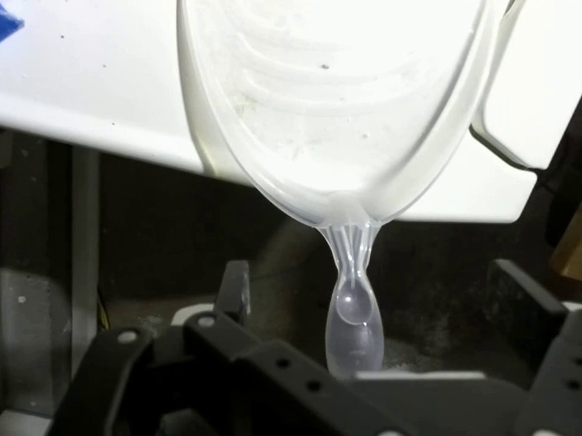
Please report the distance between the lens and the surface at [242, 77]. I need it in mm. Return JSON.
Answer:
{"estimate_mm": 318}
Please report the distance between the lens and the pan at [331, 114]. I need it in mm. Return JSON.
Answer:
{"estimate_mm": 329}
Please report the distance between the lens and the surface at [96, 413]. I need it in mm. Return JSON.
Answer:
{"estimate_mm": 83}
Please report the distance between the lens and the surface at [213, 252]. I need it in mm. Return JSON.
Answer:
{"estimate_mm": 1348}
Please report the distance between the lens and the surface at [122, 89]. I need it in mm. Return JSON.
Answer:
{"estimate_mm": 318}
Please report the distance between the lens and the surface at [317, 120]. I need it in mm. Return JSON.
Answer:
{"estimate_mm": 330}
